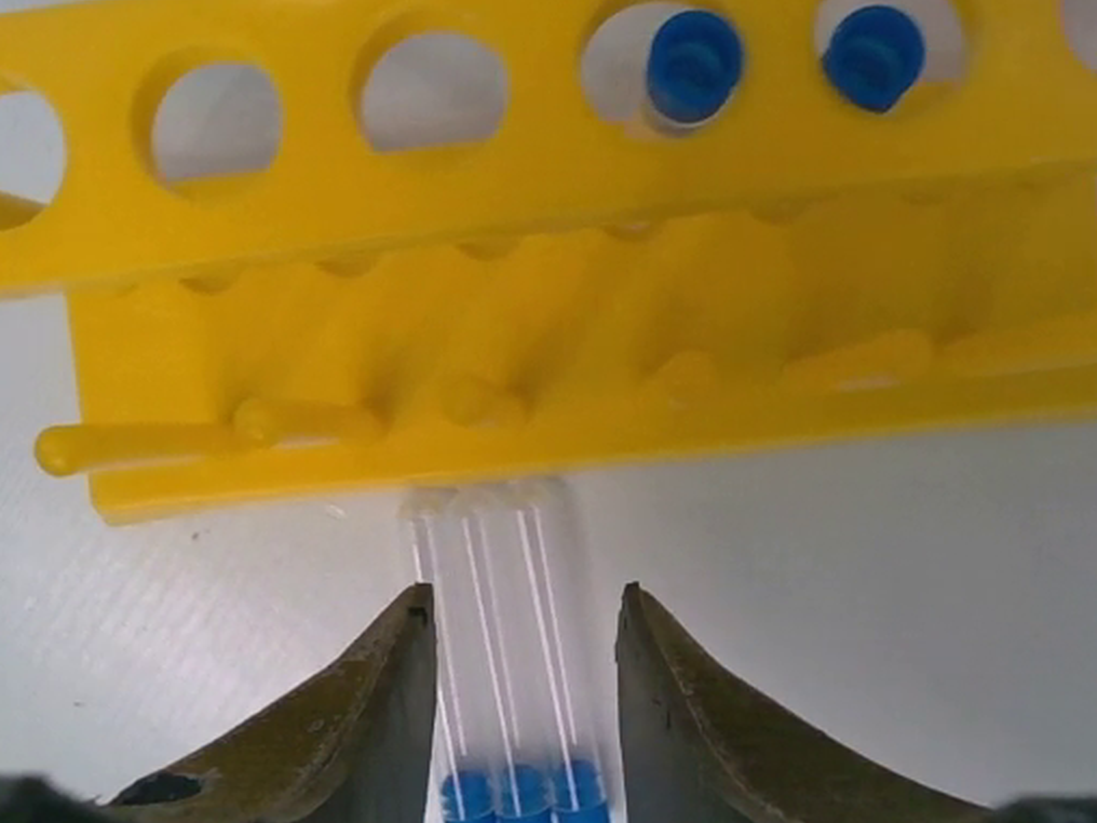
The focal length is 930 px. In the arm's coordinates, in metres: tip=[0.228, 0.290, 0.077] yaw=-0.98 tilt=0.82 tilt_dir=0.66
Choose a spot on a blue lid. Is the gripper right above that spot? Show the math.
Blue lid: pixel (692, 70)
Where the gripper would land: (549, 550)
Offset right in the picture ≈ 0.024 m
Offset up in the picture ≈ 0.077 m
Picture right, in the arm's axes = (cos(yaw), sin(yaw)) = (cos(-0.98), sin(-0.98)) = (0.557, -0.830)
Picture up, in the arm's axes = (-sin(yaw), cos(yaw)) = (0.830, 0.557)
Move = offset right × picture right + offset up × picture up = 0.024 × (0.557, -0.830) + 0.077 × (0.830, 0.557) = (0.077, 0.023) m
Goal = tip + move = (0.228, 0.290) + (0.077, 0.023) = (0.305, 0.313) m
Distance to move = √(0.077² + 0.023²) = 0.080 m
Lined up (within 0.02 m)? 0.080 ≥ 0.02, so no
